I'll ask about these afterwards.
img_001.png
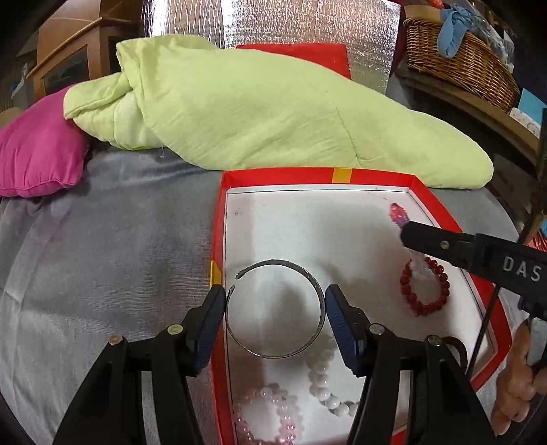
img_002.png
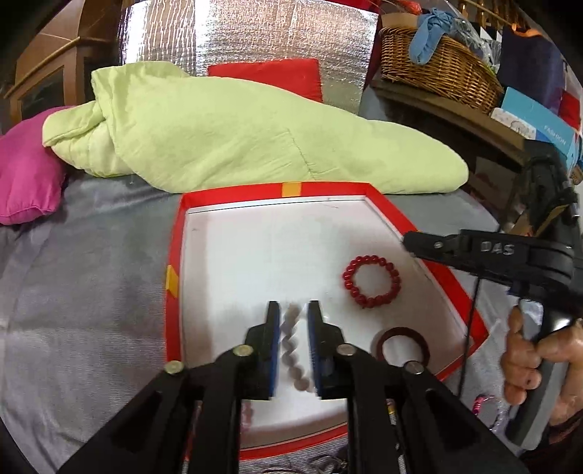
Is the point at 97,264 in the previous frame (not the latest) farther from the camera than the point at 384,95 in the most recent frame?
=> nope
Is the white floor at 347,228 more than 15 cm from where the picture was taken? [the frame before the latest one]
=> yep
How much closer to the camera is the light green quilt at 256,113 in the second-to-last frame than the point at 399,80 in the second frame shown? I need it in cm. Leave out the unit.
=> 29.9
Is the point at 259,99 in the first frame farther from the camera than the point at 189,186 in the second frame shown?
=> nope
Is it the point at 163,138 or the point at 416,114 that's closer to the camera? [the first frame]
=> point at 163,138
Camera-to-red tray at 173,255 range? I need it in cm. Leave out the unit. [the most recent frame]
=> 18.4
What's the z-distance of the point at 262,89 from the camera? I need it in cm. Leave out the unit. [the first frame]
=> 20.9
